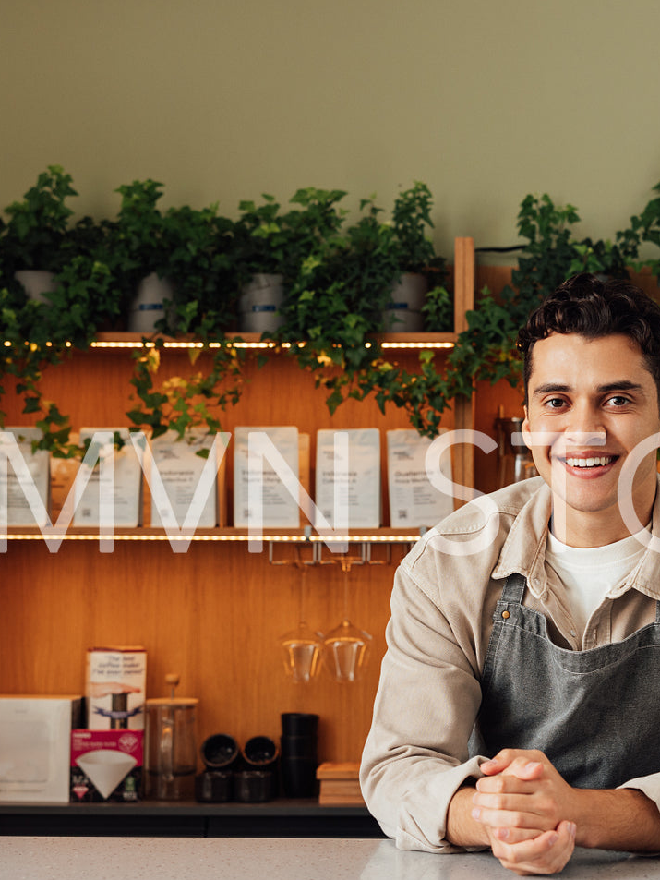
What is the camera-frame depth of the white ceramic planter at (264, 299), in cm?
319.3
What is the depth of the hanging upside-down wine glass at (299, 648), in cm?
332.2
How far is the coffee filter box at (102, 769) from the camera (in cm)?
318.8
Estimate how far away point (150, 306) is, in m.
3.203
